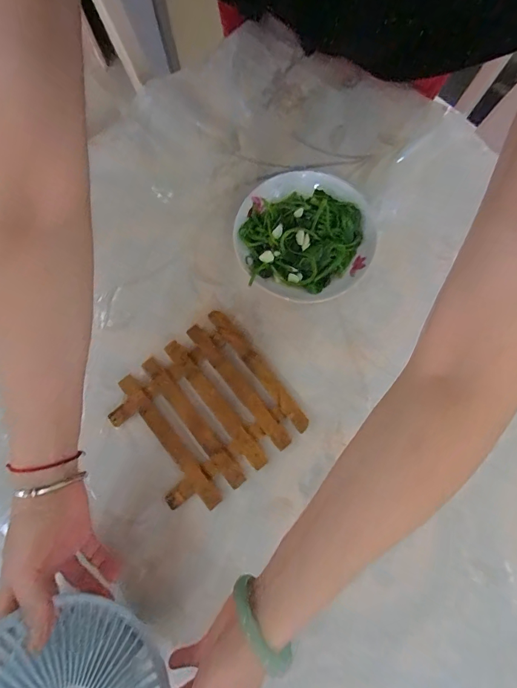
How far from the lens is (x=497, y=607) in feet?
1.205

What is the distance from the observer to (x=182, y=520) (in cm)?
38.6

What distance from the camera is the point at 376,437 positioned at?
0.259 metres

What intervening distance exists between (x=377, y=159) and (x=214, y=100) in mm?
240

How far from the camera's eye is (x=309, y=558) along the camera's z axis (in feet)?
0.818

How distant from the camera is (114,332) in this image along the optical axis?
425mm

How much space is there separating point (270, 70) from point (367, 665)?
0.752m

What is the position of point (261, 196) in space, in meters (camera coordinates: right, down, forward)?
(0.004, -0.190, 0.444)

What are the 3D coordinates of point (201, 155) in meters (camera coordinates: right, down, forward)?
(-0.078, -0.257, 0.472)

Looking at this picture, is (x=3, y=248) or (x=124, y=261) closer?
(x=3, y=248)

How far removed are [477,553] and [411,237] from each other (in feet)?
1.249

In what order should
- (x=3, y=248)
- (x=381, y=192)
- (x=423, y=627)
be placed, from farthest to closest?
(x=381, y=192), (x=423, y=627), (x=3, y=248)

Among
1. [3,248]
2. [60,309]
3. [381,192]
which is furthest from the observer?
[381,192]

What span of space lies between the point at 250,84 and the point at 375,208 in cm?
25.9

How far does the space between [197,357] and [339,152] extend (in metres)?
0.338

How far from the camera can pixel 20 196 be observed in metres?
0.233

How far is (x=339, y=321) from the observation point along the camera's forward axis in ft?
1.421

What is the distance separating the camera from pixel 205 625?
1.189 ft

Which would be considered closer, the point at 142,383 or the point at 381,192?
the point at 142,383

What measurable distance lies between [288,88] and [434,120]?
0.689 ft

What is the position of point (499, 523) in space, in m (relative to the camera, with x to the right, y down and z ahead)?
(0.268, 0.200, 0.386)

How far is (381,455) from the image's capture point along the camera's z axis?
247 mm

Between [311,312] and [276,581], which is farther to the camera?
[311,312]
